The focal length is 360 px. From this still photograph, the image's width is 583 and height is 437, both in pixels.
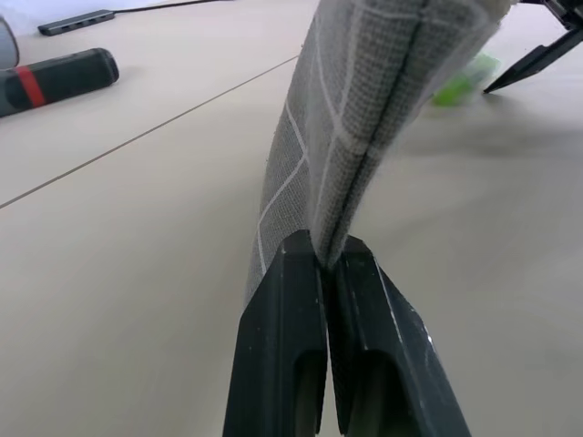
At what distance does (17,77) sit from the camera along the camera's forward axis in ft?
1.007

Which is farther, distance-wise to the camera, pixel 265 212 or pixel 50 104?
pixel 50 104

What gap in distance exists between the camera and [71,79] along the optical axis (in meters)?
0.328

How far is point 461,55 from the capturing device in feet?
0.210

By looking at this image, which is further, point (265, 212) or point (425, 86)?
point (265, 212)

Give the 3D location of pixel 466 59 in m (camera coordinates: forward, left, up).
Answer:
(0.066, -0.033, 0.030)

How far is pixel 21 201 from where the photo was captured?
0.221m

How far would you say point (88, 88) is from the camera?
0.339 meters

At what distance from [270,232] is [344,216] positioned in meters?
0.055

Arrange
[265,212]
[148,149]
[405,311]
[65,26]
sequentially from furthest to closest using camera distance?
[65,26], [148,149], [265,212], [405,311]

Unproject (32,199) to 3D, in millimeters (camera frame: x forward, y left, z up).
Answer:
(221, 159, 13)

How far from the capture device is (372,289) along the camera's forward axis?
0.064 meters

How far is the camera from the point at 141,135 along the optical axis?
271 mm

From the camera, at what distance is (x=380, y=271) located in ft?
0.221

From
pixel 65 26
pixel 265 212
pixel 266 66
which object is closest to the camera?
pixel 265 212

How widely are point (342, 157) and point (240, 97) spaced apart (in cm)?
26.7

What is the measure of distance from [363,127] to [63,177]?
0.789ft

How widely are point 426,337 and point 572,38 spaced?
0.286 metres

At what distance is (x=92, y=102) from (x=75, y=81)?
30mm

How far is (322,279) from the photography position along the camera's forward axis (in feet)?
0.230

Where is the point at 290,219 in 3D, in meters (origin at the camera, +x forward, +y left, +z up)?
(0.112, -0.001, 0.000)

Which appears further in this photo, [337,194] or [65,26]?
[65,26]
